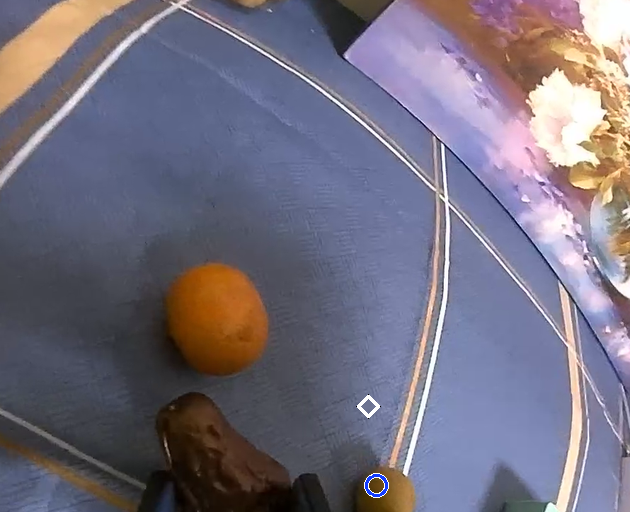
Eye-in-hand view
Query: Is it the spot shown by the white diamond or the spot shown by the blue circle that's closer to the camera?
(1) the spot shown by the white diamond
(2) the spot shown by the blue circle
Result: 2
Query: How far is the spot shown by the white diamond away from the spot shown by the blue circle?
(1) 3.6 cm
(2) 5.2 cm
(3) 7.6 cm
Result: 1
